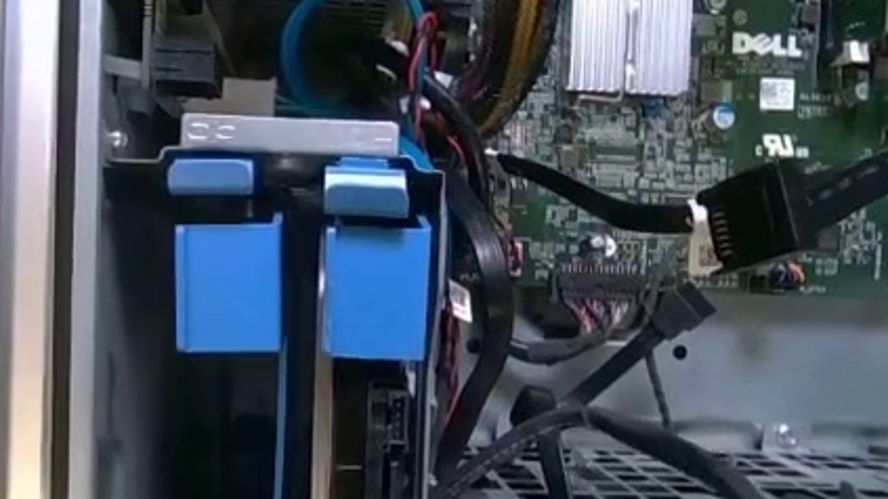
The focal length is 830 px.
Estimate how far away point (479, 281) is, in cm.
20.5
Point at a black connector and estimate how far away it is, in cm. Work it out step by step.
Position in the image: (758, 204)
Endpoints: (710, 230), (807, 199)
Apparent size = sqrt((807 - 710)^2 + (230 - 199)^2) = 102 px
True size ≈ 1.5 cm
Depth = focal length * true size / apparent size = 830 * 1.5 / 102 = 12.2 cm
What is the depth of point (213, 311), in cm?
16.8
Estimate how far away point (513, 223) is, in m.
0.305
